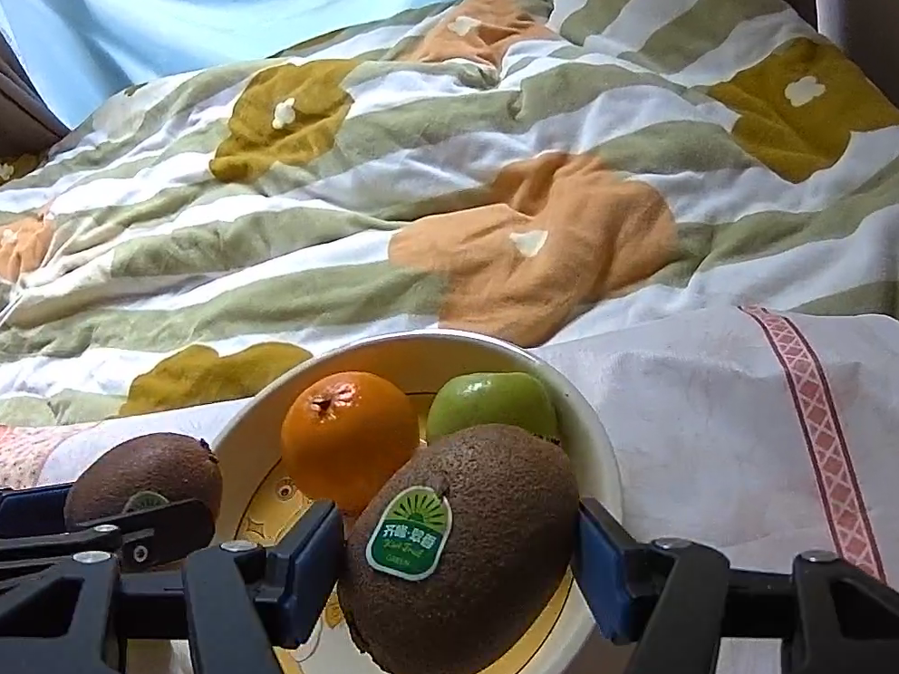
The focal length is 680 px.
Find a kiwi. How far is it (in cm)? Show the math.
Location: (508, 486)
Edge pixels: (372, 657), (550, 443)
Span in pixels = √((550 - 372)² + (657 - 443)²) = 278 px
True span ≈ 5.6 cm
Distance from the camera = focal length × true span / span in pixels = 680 × 5.6 / 278 = 13.7 cm
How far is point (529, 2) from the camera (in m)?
1.031
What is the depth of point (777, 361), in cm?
28.8
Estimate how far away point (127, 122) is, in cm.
116.9
